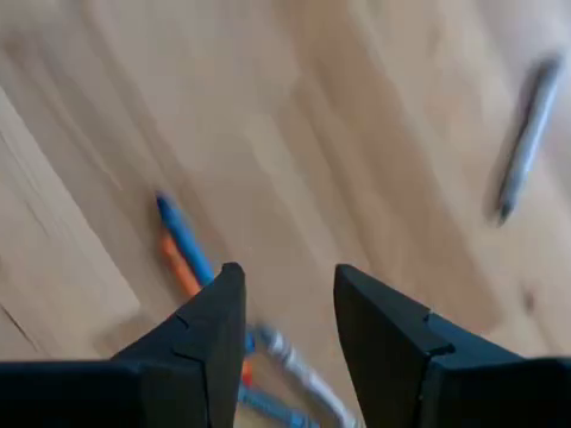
Before grasping the blue crayon near (174,224), does the gripper need to go left?
Answer:
yes
